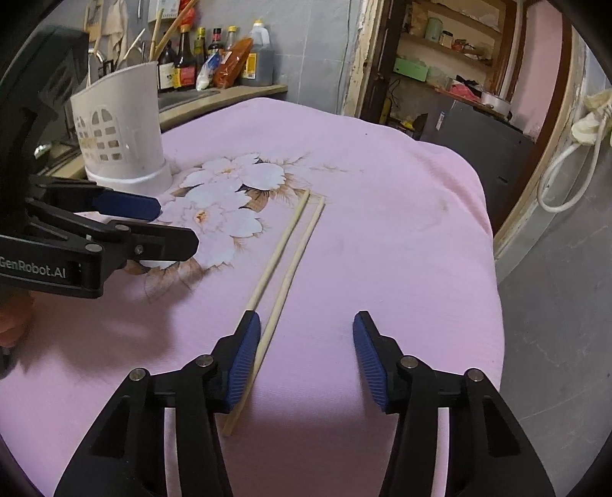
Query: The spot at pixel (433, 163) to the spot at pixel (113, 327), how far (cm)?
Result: That's roughly 39.3 cm.
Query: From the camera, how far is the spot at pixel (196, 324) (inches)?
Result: It's about 4.7 in away.
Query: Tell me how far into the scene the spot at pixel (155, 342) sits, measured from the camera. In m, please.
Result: 0.106 m, roughly.
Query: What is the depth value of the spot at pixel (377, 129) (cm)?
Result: The depth is 35.5 cm.
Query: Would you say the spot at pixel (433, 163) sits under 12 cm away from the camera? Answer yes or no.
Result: no
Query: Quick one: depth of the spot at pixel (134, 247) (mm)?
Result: Around 86 mm.
